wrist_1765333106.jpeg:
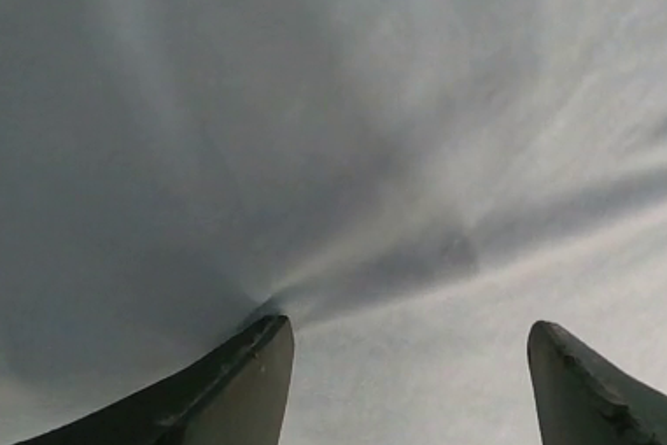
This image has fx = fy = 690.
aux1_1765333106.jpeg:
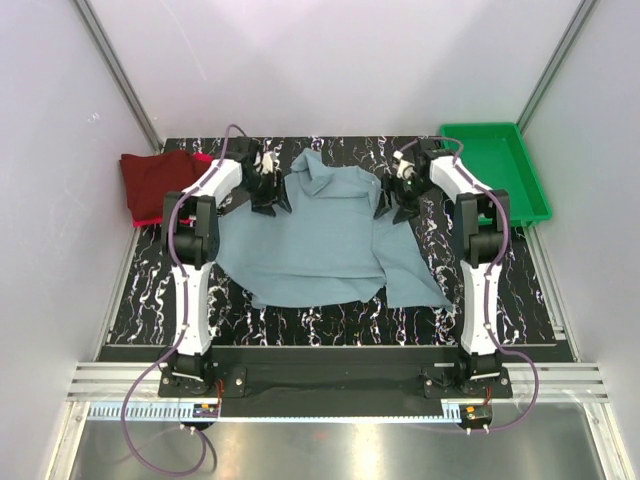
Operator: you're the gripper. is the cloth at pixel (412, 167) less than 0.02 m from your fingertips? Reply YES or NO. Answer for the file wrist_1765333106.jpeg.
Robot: NO.
